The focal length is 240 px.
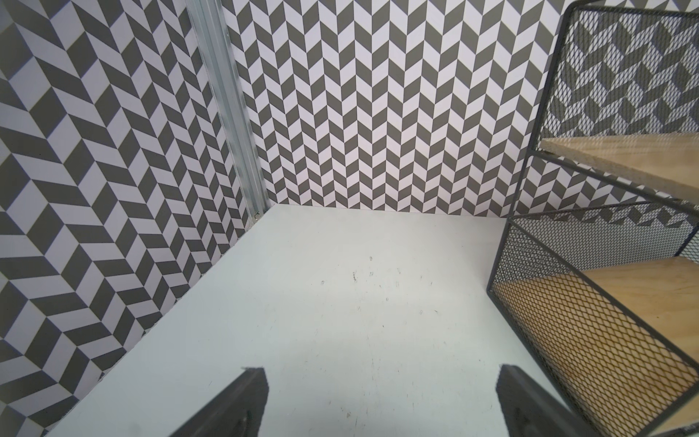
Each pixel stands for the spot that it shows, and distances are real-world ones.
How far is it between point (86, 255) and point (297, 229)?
0.228 metres

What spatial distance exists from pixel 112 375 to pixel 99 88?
10.24 inches

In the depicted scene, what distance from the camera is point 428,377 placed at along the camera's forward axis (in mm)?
209

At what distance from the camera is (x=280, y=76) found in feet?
1.340

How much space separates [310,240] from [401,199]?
0.198m

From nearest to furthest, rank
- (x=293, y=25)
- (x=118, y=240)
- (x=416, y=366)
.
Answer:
(x=416, y=366)
(x=118, y=240)
(x=293, y=25)

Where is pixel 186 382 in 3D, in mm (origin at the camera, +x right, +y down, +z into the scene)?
(-152, 121, 207)

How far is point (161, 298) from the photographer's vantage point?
32.3cm

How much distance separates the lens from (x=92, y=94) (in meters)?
0.242

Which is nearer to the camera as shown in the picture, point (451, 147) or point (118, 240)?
point (118, 240)

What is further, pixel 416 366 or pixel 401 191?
pixel 401 191

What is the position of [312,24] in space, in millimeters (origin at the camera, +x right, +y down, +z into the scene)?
(-78, -290, 369)

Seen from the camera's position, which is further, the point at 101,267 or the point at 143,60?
the point at 143,60

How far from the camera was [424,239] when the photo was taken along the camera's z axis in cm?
36.7

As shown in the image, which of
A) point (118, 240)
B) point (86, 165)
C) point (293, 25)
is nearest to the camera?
point (86, 165)

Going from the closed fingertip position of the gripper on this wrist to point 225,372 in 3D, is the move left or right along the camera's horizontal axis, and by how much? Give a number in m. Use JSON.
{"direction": "left", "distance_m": 0.122}

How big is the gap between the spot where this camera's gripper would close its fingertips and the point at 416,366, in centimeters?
14.4

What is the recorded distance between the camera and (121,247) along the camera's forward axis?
0.273 m

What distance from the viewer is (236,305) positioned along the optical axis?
272mm

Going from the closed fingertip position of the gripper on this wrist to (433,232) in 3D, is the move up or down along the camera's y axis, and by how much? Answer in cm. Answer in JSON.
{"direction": "up", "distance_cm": 4.7}

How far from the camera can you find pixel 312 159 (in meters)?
0.462

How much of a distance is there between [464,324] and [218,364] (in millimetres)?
237

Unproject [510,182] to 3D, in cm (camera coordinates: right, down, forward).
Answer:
(25.9, -7.9, 43.5)

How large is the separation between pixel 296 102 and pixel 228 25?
0.140 meters

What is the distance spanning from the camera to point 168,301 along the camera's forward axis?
33.3 centimetres

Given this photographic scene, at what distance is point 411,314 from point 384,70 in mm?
343

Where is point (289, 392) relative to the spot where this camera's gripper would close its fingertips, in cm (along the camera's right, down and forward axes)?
(-6.2, 7.4, 10.4)
